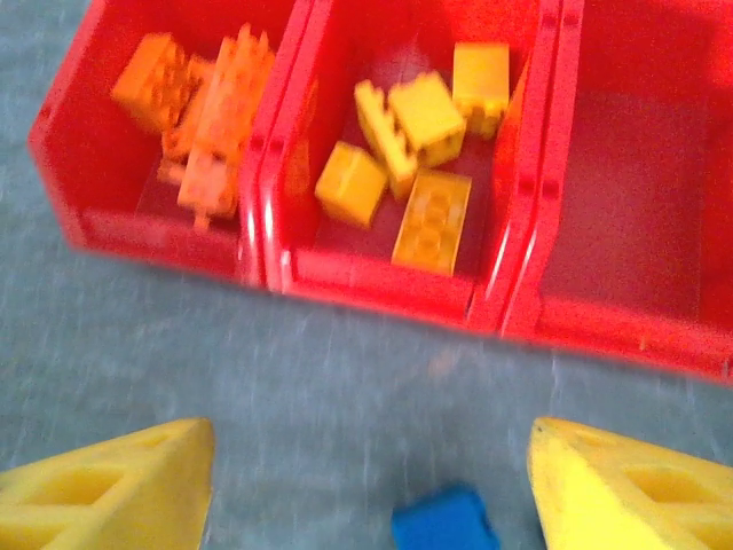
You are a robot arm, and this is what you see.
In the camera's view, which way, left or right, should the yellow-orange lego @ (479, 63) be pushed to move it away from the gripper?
Right.

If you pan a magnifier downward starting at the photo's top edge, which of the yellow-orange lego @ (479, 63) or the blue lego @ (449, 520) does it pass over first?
The yellow-orange lego.

